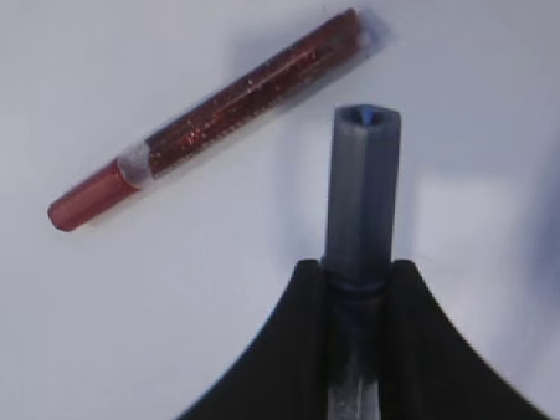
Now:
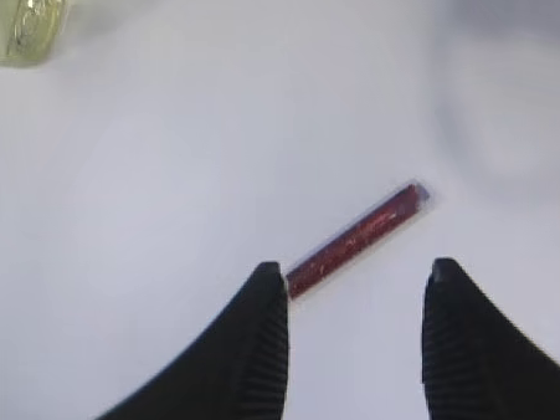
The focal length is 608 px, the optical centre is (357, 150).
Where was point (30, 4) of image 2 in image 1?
out of view
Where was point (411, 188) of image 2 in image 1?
[350, 15]
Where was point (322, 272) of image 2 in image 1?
[205, 133]
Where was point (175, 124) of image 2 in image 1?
out of view
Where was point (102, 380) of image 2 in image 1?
out of view
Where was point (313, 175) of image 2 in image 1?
out of view
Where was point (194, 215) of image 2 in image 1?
[5, 45]
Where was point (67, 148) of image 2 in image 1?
out of view
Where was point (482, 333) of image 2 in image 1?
on the gripper
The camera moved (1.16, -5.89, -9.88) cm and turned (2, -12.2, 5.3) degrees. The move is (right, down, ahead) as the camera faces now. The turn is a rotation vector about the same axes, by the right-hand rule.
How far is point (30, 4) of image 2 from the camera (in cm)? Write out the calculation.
In image 1: out of view, so can't triangulate
Estimated depth ~ 36.3 cm
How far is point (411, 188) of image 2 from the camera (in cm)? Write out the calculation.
In image 1: (350, 15)
Lens distortion: small
Without the rotation = (350, 15) rotated by (-2, 12.2, -5.3) degrees = (469, 30)
Disparity in y = 30 - 188 = -158 px
Pixels from centre = 30 - 150 = -120 px
Depth = (focal length * move down - pixels from centre * move ahead) / disparity = (608 * (-5.89) - (-120) * (-9.88)) / (-158) = (-3581.12 - 1185.6) / (-158) = -4766.72 / (-158) = 30.2 cm
